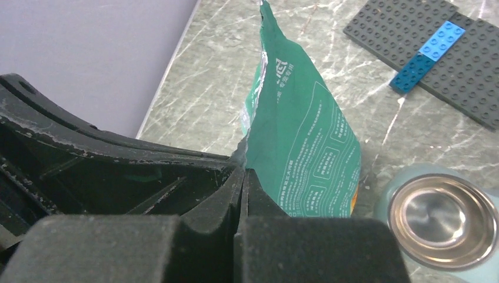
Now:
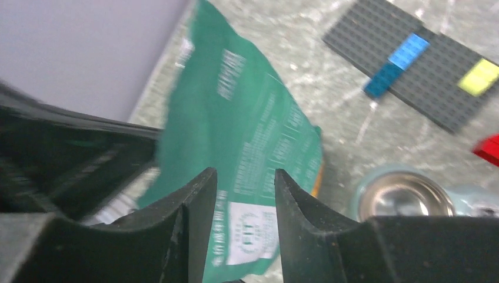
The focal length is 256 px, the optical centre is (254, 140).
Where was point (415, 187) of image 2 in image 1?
[452, 190]
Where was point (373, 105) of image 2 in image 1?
[401, 101]
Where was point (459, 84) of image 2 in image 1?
out of view
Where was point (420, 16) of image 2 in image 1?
[453, 0]
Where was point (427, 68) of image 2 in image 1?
[463, 59]
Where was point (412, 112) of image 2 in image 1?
[446, 108]
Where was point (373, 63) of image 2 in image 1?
[400, 55]
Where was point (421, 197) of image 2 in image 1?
[458, 201]
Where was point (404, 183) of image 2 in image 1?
[439, 186]
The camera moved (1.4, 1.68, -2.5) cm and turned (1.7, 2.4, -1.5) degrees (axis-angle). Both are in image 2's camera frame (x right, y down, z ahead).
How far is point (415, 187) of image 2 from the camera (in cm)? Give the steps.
Same point in image 1: (452, 190)
Lens distortion: small
Without the rotation = (452, 190) rotated by (-1.7, -2.4, 1.5) degrees = (435, 201)
Shift in x = 435 - 415 = 20 px
Pixels from centre = 435 - 254 = 181 px
Depth = (focal length * move right - pixels from centre * move ahead) / shift = (256 * 1.4 - 181 * (-2.5)) / 20 = (358.4 - (-452.5)) / 20 = 810.9 / 20 = 40.5 cm
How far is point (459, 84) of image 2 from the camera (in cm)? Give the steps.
Same point in image 1: out of view, so can't triangulate
Depth by eye ≈ 42.1 cm
